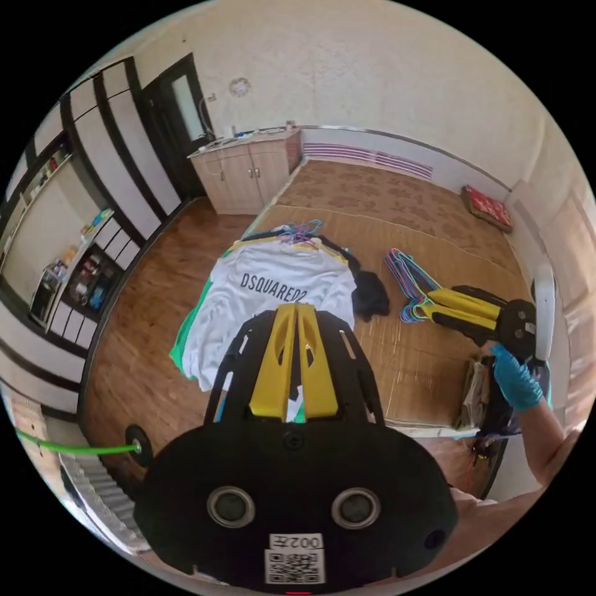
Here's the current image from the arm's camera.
Find the distance between the spot at (323, 293) and the camera. Measure in metres. Round it. Answer in a sentence. -> From the lens, the spot at (323, 293) is about 0.7 m away.
Which object has the greater depth, the spot at (166, 285) or the spot at (377, 171)? Answer in a sentence. -> Of the spot at (166, 285) and the spot at (377, 171), the one farther from the camera is the spot at (166, 285).
camera to the spot at (347, 215) distance pls
Measure in metres. Round it. Answer in a sentence. -> From the look of it, the spot at (347, 215) is 1.2 m from the camera.
